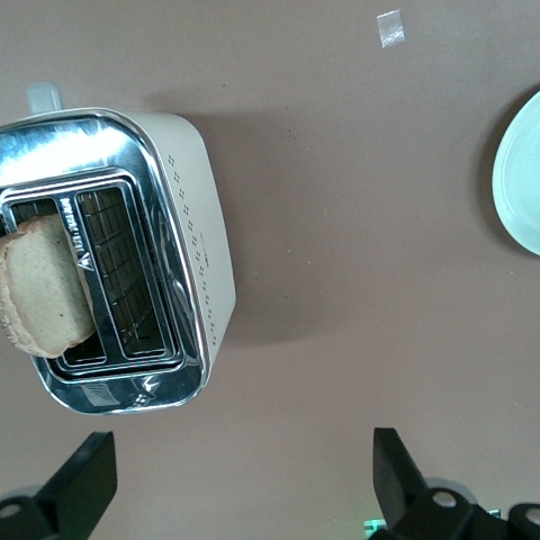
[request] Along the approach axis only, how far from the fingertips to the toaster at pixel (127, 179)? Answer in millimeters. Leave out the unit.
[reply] 156
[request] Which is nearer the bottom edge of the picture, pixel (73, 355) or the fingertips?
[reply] the fingertips
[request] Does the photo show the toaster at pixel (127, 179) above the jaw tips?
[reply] yes
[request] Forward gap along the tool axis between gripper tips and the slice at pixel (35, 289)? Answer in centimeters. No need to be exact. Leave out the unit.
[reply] 16
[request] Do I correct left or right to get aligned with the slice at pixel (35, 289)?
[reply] left
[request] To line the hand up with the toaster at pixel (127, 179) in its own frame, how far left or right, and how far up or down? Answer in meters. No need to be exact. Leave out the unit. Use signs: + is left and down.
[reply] (0.09, -0.12)
